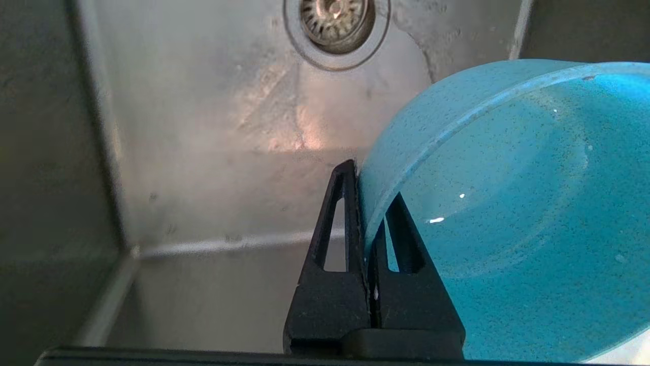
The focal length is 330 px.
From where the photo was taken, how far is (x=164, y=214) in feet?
1.227

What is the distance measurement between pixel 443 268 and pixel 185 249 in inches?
12.24

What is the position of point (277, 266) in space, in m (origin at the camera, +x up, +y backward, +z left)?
(-0.090, -0.382, 0.055)

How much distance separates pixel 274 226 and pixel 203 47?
213mm

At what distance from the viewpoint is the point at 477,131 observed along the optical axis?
0.505 ft

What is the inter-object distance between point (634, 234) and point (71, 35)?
1.357ft

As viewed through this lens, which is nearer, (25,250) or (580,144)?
(580,144)

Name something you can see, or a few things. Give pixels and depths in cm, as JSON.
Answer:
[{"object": "drain strainer", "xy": [337, 18], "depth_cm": 35.1}]

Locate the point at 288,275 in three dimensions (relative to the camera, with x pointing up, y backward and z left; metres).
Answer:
(-0.098, -0.372, 0.041)

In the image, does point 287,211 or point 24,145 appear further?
point 287,211

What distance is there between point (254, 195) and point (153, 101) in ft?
0.478

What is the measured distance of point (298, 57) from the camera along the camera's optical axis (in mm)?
357

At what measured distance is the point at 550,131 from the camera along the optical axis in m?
0.155

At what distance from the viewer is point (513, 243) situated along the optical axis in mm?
181

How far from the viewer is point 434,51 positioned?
398 millimetres

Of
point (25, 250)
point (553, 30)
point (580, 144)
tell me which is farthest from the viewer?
point (553, 30)

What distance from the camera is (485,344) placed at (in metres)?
0.161

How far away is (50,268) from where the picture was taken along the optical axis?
0.229 meters
